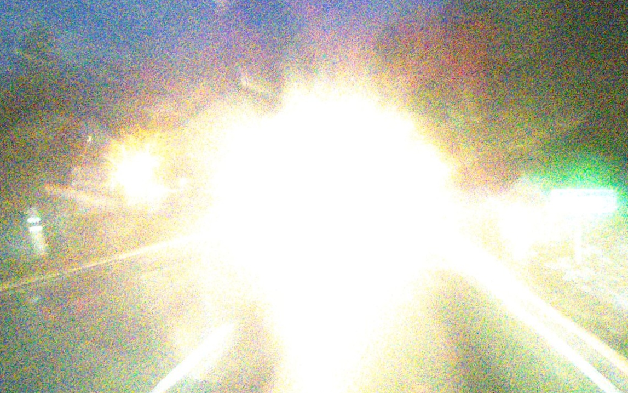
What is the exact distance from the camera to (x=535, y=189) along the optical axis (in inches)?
602

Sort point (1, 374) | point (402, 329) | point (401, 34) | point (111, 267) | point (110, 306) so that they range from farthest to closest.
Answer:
point (401, 34) > point (111, 267) > point (110, 306) > point (402, 329) > point (1, 374)

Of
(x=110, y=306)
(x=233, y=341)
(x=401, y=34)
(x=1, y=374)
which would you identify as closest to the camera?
(x=1, y=374)

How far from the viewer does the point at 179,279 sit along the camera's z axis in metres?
14.4

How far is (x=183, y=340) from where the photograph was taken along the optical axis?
876cm

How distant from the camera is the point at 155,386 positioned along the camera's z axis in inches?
269

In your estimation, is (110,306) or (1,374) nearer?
(1,374)

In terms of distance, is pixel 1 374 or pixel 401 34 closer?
pixel 1 374

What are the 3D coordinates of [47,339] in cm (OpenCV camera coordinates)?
(-261, 134, 906)

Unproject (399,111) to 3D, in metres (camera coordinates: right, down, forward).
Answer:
(6.39, -6.07, 65.96)

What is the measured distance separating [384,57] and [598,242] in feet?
169

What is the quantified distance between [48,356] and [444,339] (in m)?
3.67

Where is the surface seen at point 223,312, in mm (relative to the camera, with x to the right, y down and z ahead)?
(-1070, 1310, 10695)

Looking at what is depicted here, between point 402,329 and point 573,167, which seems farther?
point 573,167

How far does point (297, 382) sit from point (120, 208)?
65.2 metres

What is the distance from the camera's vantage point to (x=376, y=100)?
217 feet

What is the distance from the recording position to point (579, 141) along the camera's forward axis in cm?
1516

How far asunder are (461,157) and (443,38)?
8.58 m

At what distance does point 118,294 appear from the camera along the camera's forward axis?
1271 centimetres

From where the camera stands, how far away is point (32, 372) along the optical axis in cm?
744

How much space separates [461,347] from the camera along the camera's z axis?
830 cm

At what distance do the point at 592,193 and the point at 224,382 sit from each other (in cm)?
981

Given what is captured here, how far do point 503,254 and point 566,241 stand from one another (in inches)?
96.5
